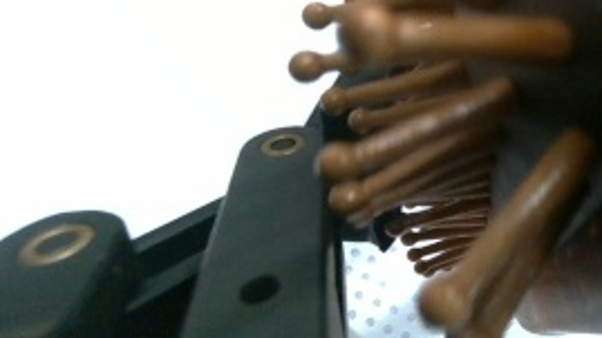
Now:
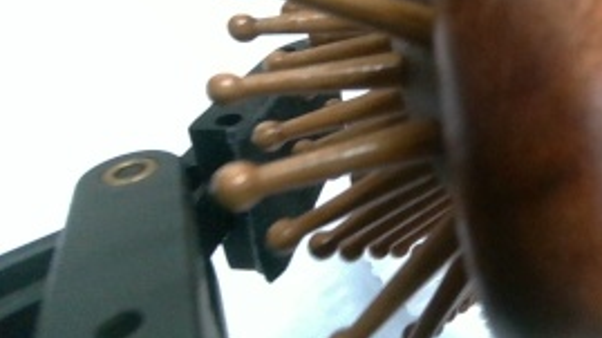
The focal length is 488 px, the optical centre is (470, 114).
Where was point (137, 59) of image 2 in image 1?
[19, 111]
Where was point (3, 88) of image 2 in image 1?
out of view
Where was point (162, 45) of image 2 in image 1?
[51, 96]
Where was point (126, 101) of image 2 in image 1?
[1, 159]
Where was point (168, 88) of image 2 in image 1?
[55, 142]
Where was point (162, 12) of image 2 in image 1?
[54, 59]
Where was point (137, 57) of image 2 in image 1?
[20, 109]
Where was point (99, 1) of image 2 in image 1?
out of view
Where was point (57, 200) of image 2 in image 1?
out of view
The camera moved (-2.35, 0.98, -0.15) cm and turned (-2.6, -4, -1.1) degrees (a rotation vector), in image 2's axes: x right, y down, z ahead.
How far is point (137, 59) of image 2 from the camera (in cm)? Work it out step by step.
In image 1: (19, 111)
Lens distortion: small
Without the rotation = (19, 111) rotated by (2.6, 4, 1.1) degrees = (78, 82)
Shift in x = 78 - 137 = -59 px
Pixels from centre = 78 - 470 = -392 px
Depth = (focal length * move right - pixels from centre * move ahead) / shift = (488 * (-2.35) - (-392) * (-0.15)) / (-59) = (-1146.8 - 58.8) / (-59) = -1205.6 / (-59) = 20.4 cm
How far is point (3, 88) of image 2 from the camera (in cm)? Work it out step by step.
In image 1: out of view, so can't triangulate
Estimated depth ≈ 17.4 cm
